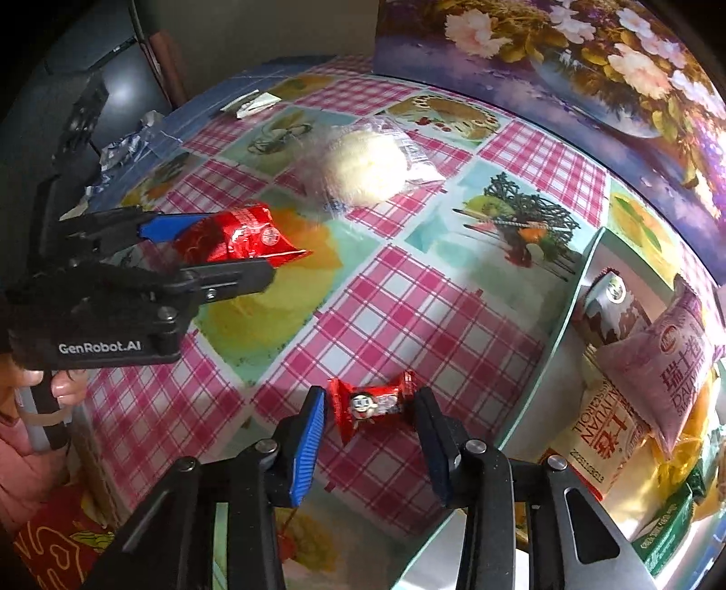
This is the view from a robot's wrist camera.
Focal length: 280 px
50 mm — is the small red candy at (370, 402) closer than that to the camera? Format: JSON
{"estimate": false}
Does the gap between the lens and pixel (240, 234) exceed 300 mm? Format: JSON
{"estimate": false}
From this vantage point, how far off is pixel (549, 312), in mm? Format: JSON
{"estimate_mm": 139}
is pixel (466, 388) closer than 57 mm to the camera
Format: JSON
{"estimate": false}
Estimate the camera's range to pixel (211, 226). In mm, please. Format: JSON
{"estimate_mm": 133}
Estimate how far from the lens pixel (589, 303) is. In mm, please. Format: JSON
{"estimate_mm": 114}
